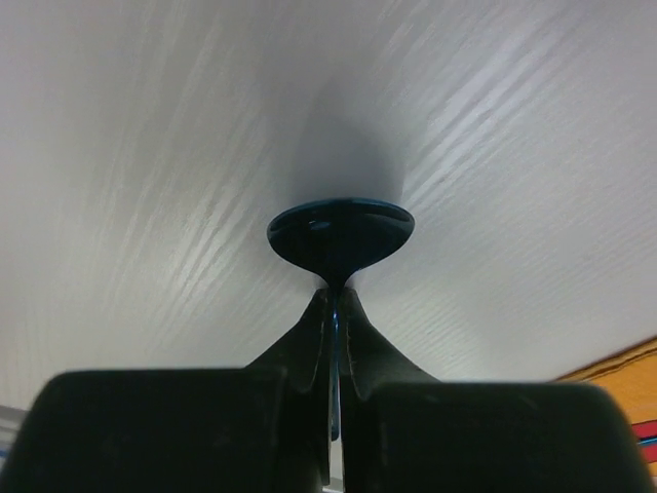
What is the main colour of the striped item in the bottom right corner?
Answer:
Orange
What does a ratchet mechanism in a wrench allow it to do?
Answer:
Turn a fastener in one direction only
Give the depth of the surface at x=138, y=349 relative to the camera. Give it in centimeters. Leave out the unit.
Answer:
18.8
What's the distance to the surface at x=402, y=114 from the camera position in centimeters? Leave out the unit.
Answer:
9.9
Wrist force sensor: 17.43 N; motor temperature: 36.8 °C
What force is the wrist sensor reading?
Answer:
The wrist force sensor reads 17.43 N.
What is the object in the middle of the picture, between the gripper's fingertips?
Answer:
A spoon
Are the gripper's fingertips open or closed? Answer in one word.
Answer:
Closed
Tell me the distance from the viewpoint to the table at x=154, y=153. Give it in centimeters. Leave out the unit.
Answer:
11.0
